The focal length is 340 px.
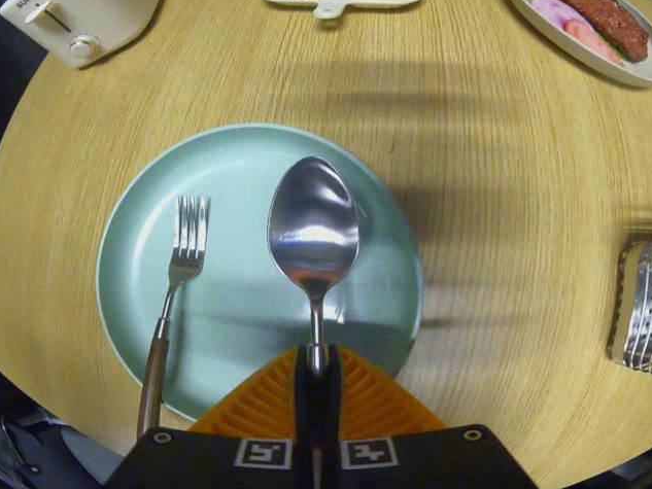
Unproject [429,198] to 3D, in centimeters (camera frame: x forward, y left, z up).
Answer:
(21.1, -6.7, 3.4)

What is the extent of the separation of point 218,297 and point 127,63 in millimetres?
305

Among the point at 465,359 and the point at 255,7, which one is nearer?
the point at 465,359

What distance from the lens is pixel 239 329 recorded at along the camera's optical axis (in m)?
0.212

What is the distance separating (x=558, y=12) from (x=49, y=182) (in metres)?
0.554

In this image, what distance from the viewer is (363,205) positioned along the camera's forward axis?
0.647 feet

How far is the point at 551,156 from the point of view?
0.197m

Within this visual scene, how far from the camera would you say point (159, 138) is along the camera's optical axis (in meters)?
0.248

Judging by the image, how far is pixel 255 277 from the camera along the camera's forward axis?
214 millimetres

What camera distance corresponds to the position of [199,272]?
0.219m

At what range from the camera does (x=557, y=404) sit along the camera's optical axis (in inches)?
6.99

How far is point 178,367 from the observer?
0.687ft

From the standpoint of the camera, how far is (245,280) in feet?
0.706

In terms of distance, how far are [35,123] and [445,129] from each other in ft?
1.562

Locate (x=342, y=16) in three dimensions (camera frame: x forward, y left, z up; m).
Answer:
(0.238, -0.017, 0.233)

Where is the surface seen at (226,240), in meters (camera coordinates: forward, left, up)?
(0.219, 0.067, 0.002)

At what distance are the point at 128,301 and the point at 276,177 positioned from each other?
15.0 centimetres

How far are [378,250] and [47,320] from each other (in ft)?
1.092

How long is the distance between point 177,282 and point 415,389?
0.585 feet

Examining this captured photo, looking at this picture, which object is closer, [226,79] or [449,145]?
[449,145]
